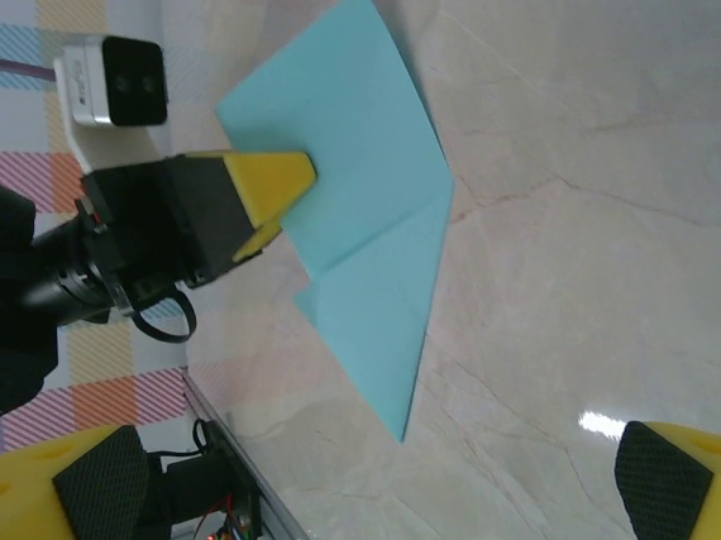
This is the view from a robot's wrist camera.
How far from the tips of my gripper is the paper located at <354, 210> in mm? The gap is 153 millimeters.
